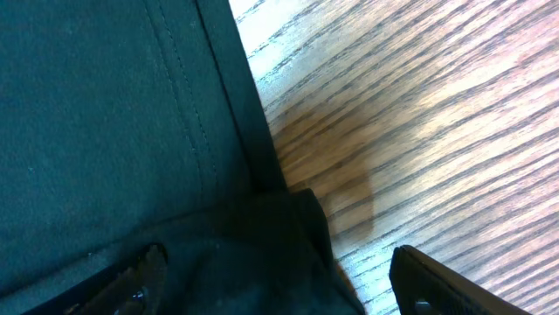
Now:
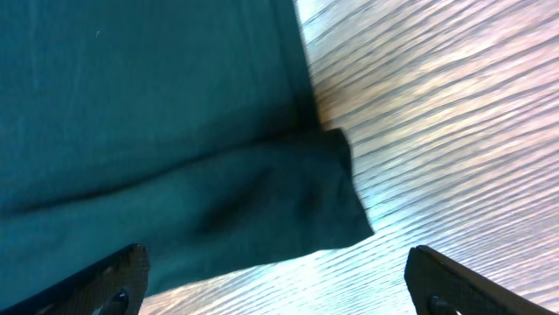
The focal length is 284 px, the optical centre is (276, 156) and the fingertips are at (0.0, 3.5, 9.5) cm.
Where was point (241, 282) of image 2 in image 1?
out of view
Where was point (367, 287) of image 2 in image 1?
out of view
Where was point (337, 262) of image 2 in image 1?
out of view
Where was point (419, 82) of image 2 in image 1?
[419, 122]
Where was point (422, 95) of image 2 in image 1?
[425, 140]
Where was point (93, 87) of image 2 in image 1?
out of view
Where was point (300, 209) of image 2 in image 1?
[264, 306]
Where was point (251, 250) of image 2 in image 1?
out of view
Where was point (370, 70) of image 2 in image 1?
[349, 110]
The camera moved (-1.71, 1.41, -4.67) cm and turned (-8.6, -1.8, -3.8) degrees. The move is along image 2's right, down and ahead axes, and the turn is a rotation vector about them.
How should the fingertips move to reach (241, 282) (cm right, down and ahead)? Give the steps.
In image 1: out of view, so can't triangulate
Depth ≈ 19.6 cm
Right of the camera = (x - centre x) × depth / focal length = (241 - 276) × 19.6 / 284 = -2.4 cm
Down from the camera = (y - centre y) × depth / focal length = (282 - 156) × 19.6 / 284 = 8.7 cm
From the fingertips = (right, down, depth) - fingertips = (-2.4, 8.7, 19.6) - (0.0, 3.5, 9.5) = (-2.4, 5.2, 10.1) cm
Would the fingertips close on that exact spot? no
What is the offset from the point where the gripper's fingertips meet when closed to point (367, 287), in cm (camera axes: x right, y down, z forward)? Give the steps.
In image 1: out of view, so can't triangulate
Depth ≈ 19.1 cm
Right of the camera = (x - centre x) × depth / focal length = (367 - 276) × 19.1 / 284 = 6.1 cm
Down from the camera = (y - centre y) × depth / focal length = (287 - 156) × 19.1 / 284 = 8.8 cm
From the fingertips = (right, down, depth) - fingertips = (6.1, 8.8, 19.1) - (0.0, 3.5, 9.5) = (6.1, 5.3, 9.6) cm
Would the fingertips close on that exact spot? no
